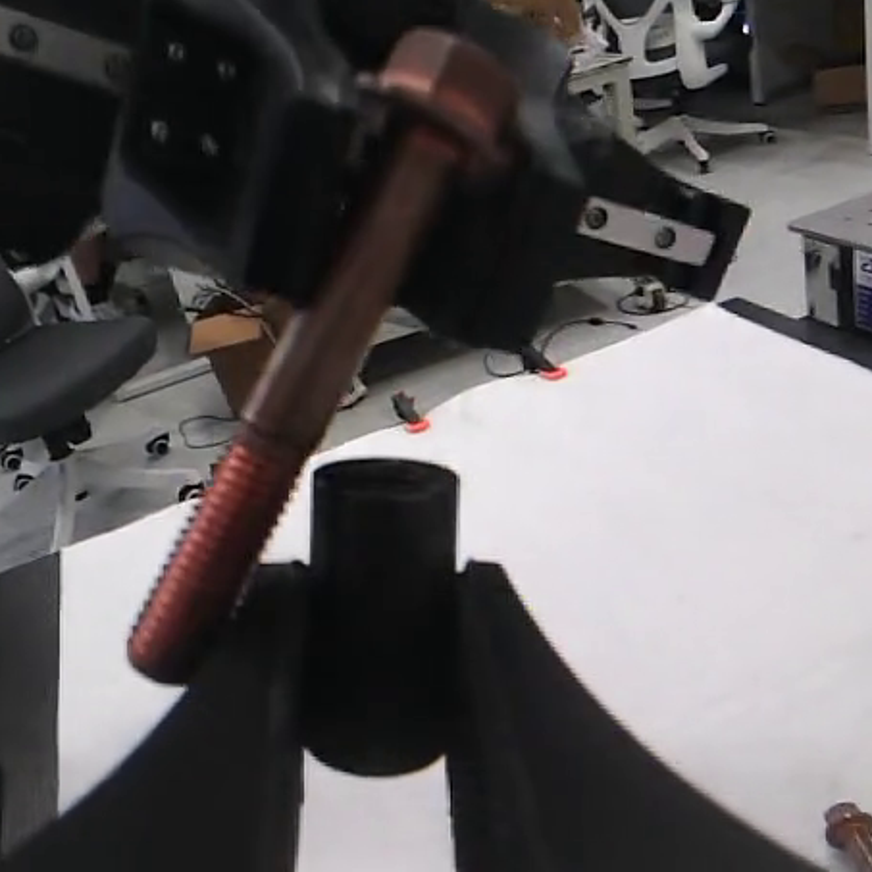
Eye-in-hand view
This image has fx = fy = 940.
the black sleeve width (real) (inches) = 0.7
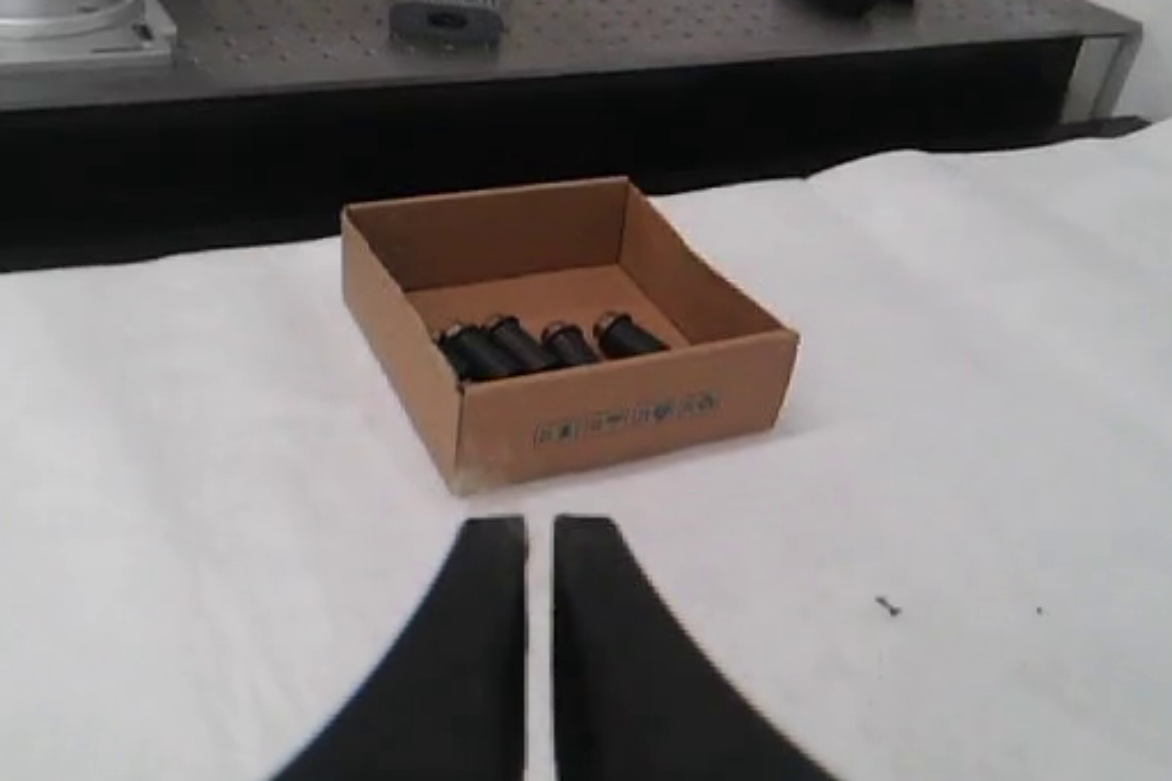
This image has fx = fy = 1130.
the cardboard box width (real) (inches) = 6.3
